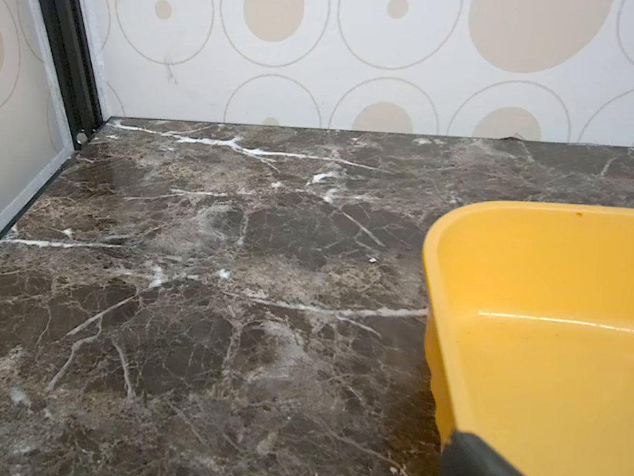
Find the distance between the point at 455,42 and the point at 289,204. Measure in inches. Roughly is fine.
The distance is about 9 in.
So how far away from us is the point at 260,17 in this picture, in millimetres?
About 444 mm.
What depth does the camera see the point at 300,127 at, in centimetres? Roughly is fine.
Somewhere near 46 cm.
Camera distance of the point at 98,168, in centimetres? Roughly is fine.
About 39 cm.
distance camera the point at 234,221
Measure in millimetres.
345 mm from the camera.
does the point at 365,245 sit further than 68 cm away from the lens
no
